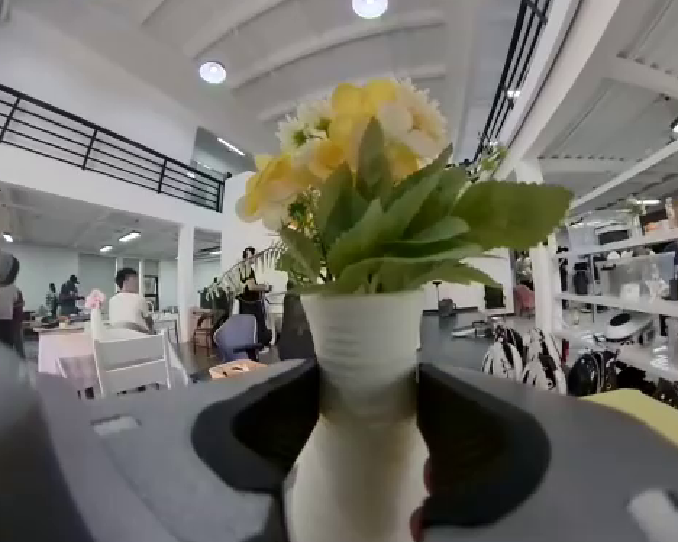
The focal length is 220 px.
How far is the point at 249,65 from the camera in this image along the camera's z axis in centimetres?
394.9

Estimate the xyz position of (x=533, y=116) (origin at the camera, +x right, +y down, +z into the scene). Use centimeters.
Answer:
(190.4, -153.2, 137.6)

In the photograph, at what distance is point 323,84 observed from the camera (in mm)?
4645

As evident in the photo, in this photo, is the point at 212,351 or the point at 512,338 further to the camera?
the point at 212,351

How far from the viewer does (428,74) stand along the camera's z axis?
4.082 meters

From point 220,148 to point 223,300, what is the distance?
4.894 metres

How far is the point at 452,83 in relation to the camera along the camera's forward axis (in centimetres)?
384.6

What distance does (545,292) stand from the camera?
1.813 metres

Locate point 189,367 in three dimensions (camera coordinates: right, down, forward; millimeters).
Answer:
(-2003, 1283, 2560)

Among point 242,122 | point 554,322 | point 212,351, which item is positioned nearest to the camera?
point 554,322

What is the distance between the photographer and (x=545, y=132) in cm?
135.0

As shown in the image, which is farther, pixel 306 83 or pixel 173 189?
pixel 306 83

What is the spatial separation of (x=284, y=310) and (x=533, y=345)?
210.1cm

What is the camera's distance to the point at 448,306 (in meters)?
4.924

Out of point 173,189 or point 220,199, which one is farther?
point 220,199

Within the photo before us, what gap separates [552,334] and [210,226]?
6.141 m

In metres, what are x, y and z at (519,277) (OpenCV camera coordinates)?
(4.655, 0.230, 4.610)

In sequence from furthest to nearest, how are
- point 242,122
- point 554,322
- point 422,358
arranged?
point 242,122 → point 422,358 → point 554,322

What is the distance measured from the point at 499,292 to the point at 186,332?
7219 millimetres

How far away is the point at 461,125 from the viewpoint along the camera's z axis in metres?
4.504

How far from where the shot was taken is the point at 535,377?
1.039 metres

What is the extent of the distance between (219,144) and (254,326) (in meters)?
6.389

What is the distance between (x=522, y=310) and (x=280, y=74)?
8.562 meters
